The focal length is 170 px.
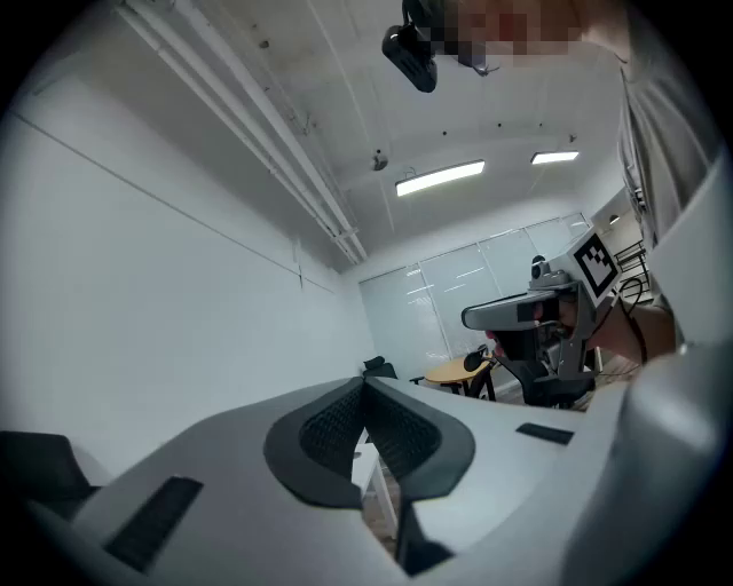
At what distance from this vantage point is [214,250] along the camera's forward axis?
2.554 feet

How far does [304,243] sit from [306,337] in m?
1.133

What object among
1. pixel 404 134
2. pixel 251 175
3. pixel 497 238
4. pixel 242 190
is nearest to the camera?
pixel 242 190

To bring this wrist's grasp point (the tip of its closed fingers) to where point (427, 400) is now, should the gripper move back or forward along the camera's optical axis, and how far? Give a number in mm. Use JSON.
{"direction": "back", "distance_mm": 38}

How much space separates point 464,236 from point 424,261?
0.829 m

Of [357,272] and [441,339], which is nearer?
[441,339]

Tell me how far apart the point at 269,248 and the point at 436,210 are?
2.756 metres

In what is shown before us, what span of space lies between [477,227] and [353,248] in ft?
6.943

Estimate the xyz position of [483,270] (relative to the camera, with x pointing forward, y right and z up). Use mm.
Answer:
(2354, 1837, 324)

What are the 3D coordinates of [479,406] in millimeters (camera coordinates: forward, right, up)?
(61, 52, -53)

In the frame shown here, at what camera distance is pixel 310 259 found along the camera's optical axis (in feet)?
6.622

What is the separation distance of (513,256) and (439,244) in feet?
4.169

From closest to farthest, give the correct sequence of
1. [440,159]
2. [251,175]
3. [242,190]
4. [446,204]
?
[242,190]
[251,175]
[440,159]
[446,204]

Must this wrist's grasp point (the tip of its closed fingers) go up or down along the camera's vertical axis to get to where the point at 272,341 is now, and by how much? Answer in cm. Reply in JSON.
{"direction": "down", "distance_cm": 28.1}

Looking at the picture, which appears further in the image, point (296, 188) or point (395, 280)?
point (395, 280)

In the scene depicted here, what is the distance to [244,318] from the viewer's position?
34.89 inches

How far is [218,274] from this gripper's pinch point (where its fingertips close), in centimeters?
105.8

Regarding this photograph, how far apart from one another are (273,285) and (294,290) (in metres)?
0.282

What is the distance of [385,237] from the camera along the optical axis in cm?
287.9

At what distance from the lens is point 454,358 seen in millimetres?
2201

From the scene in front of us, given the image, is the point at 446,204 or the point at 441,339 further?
the point at 446,204

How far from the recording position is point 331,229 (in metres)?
1.891

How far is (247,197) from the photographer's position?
1161 mm

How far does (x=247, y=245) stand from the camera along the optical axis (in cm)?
105.6

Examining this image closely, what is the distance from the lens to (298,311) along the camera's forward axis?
1446mm

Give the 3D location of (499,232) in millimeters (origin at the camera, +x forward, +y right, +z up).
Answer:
(2400, 2278, 993)

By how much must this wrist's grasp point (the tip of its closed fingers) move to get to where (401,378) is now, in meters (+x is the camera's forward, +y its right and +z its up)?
(2.219, 0.522, -1.212)
